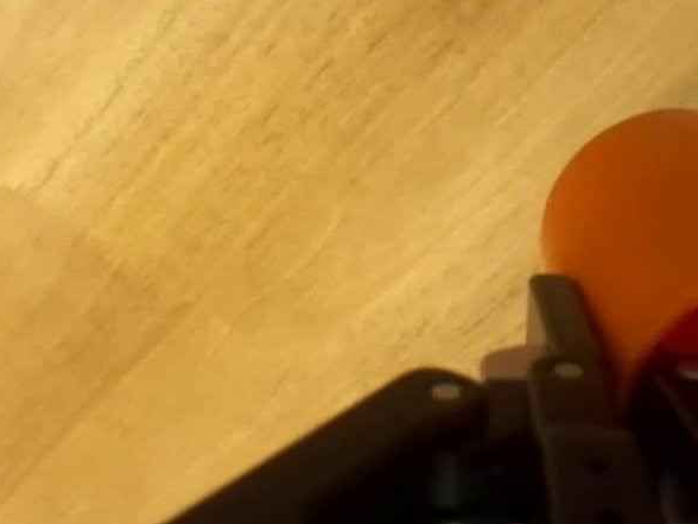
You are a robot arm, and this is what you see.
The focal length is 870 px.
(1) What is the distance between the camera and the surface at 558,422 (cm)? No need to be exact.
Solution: Its depth is about 11 cm.
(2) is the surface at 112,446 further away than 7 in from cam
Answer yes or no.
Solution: yes
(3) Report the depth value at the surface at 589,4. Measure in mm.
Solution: That's 257 mm.
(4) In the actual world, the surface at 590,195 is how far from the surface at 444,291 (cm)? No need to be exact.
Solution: Roughly 13 cm.
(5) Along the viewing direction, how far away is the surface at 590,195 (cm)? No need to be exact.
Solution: About 18 cm.
